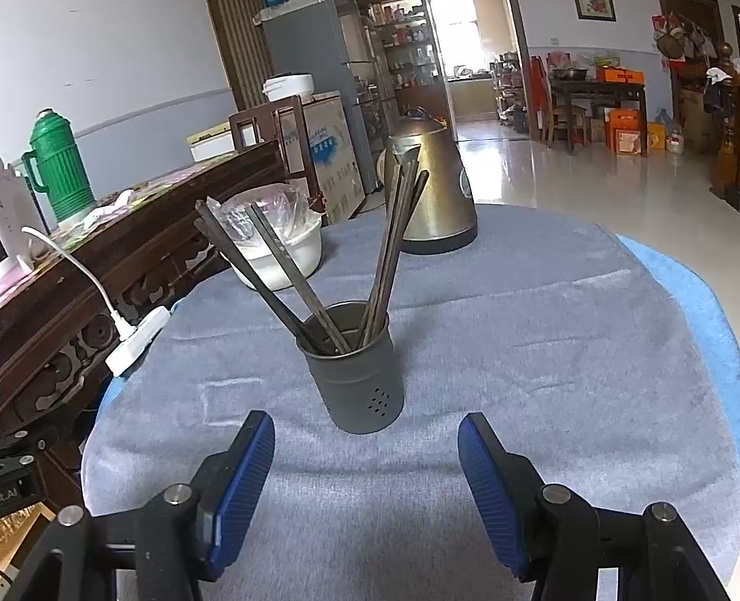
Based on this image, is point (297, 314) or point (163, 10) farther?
point (163, 10)

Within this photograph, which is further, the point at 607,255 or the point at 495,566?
the point at 607,255

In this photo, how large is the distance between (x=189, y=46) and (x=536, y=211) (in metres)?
2.345

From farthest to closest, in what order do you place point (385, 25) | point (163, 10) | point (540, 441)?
point (385, 25)
point (163, 10)
point (540, 441)

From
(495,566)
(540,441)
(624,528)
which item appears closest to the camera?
(624,528)

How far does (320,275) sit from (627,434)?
52.0cm

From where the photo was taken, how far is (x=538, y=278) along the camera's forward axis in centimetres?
51.4

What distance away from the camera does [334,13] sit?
92.74 inches

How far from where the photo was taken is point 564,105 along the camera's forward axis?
135.74 inches

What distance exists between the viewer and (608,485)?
0.243 m

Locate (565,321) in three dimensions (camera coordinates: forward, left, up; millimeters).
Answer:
(425, -235, -23)

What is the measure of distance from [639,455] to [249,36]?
3310 mm

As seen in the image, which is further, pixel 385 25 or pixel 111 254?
pixel 385 25

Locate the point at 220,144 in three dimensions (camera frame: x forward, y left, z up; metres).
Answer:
(1.750, 0.750, 0.795)

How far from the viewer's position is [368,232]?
783 millimetres

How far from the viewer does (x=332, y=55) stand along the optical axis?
8.314 ft

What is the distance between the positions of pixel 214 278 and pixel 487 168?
3066mm

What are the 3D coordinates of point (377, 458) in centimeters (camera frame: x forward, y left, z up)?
(32.6, -0.7, -14.0)

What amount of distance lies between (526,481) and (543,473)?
228mm

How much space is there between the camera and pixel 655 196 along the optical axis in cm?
218.3

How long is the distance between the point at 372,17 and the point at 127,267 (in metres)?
4.631

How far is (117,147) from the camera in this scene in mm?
1497

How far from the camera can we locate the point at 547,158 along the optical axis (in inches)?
128.96
